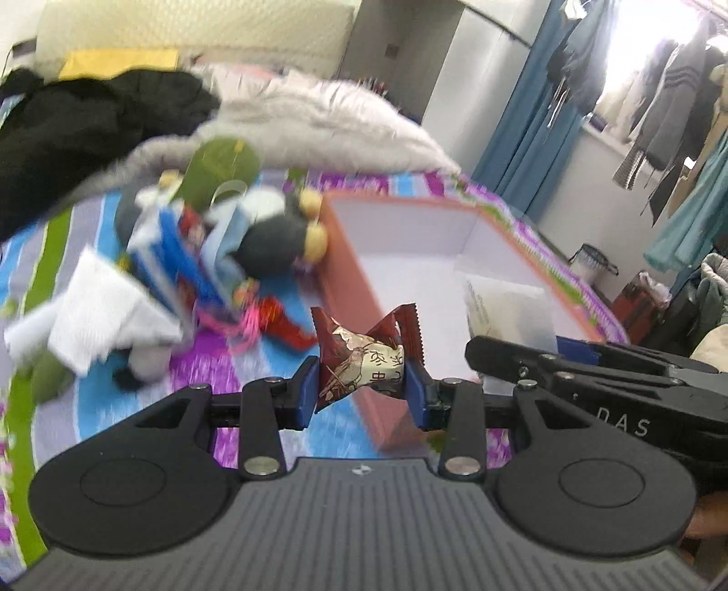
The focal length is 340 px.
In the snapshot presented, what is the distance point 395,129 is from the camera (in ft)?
3.599

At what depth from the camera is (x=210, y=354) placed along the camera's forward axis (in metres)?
0.362

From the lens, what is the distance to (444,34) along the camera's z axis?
1.558 meters

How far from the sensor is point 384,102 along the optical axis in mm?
1336

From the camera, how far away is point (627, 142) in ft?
3.783

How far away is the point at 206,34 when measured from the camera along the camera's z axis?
1.266m

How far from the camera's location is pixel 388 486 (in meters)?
0.055

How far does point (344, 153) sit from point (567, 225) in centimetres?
204.4

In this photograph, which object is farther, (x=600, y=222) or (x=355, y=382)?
(x=600, y=222)

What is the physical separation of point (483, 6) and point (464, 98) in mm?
665

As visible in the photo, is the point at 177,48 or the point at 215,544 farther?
the point at 177,48

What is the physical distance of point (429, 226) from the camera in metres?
0.590

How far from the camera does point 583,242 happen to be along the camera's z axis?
6.624 feet

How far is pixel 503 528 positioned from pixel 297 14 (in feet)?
6.970

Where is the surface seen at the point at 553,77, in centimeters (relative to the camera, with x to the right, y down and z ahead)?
(109.8, -120.8, 145.9)

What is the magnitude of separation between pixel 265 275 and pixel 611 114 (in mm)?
1734

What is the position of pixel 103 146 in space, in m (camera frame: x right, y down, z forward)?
(-0.460, -0.249, 0.433)

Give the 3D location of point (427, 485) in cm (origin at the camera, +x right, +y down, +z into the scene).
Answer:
(1.2, 3.7, 5.5)

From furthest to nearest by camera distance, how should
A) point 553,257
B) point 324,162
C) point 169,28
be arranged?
point 169,28
point 553,257
point 324,162

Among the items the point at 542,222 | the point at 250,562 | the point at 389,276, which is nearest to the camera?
the point at 250,562

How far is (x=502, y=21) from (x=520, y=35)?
0.764 ft

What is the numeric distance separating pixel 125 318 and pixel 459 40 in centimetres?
210.2
